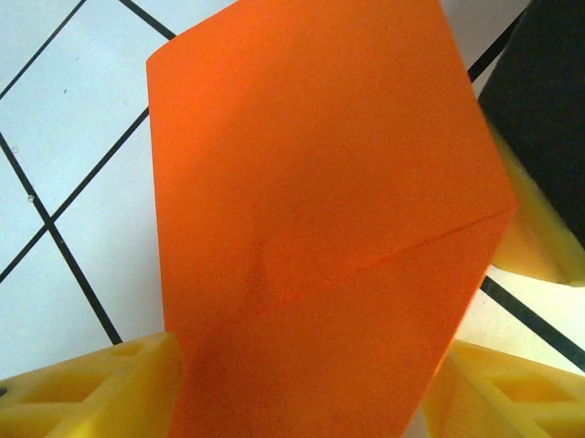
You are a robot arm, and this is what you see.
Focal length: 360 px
**Question:** what is distance between the spot at (46, 216) and the spot at (148, 391)
Answer in millimeters. Just the number.
**Answer:** 126

**Question:** What is the depth value of the spot at (46, 216)? Answer in millimeters. Just the number.
**Answer:** 163

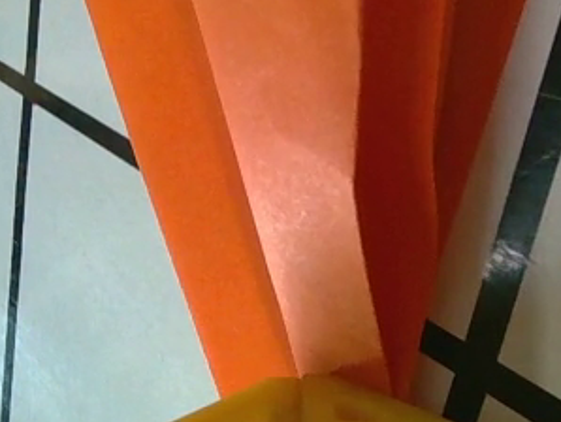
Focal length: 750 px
**Question:** what is distance between the spot at (208, 332) and the spot at (369, 115)
Answer in millimeters. Just the number.
**Answer:** 48

**Question:** What is the depth value of the spot at (356, 370)? Answer in millimeters. Just the number.
**Answer:** 85

